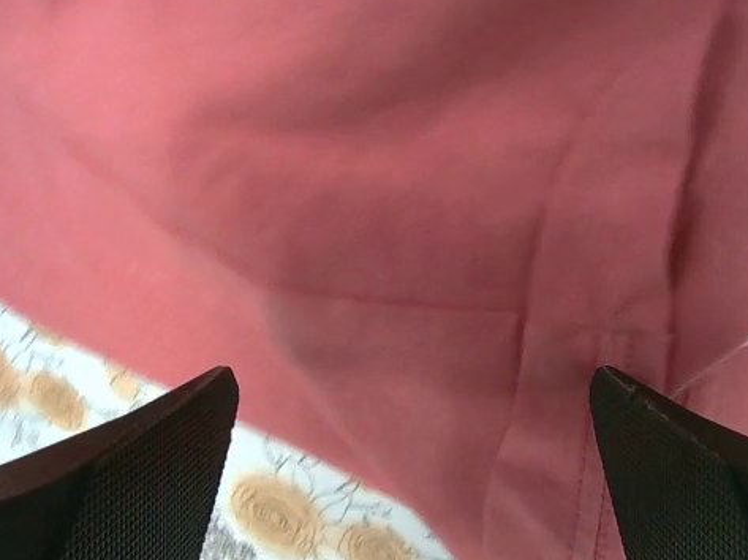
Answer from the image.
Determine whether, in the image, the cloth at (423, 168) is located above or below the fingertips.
above
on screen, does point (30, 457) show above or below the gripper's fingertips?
below
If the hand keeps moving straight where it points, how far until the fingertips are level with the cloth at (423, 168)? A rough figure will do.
4cm
